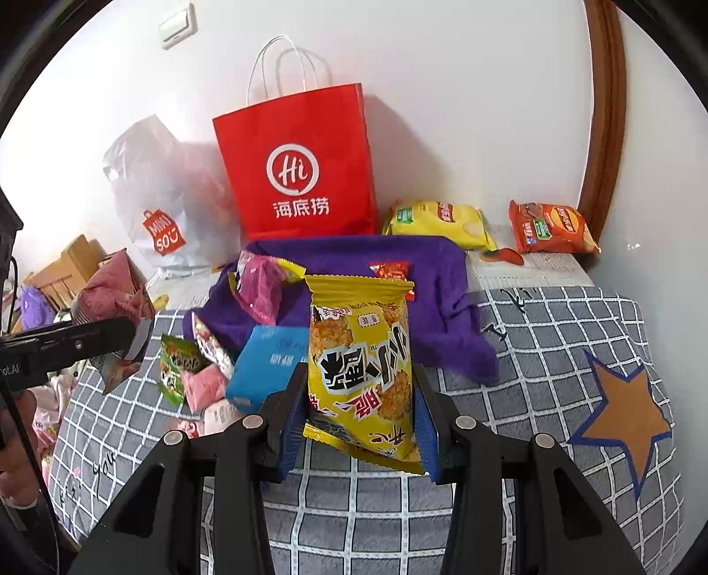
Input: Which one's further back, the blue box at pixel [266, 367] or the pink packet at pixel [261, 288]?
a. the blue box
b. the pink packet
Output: b
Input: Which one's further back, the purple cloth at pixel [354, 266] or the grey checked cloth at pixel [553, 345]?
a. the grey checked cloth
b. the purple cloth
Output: b
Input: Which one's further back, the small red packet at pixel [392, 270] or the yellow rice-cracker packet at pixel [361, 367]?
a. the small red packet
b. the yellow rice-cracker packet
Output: a
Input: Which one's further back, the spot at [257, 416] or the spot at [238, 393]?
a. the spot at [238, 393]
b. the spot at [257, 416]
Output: a
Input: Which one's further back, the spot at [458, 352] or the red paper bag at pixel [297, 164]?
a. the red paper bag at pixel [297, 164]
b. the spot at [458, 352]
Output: a
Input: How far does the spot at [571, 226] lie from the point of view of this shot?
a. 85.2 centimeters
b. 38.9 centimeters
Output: b
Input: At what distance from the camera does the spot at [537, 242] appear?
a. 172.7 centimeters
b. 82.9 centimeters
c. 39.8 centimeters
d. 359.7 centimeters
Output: c
